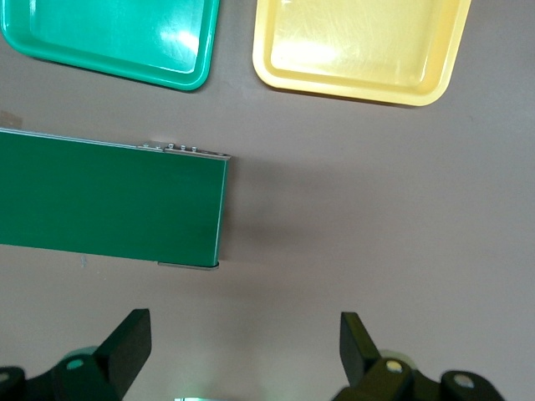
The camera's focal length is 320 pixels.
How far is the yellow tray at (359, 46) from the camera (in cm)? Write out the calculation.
Actual span ≈ 26.6 cm
Edges: (252, 53), (456, 53)
Span in pixels = 456 - 252 = 204 px
Depth = focal length × actual span / span in pixels = 320 × 26.6 / 204 = 41.7 cm
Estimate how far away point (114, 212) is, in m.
0.417
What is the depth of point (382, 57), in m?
0.440
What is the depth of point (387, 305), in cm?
55.9
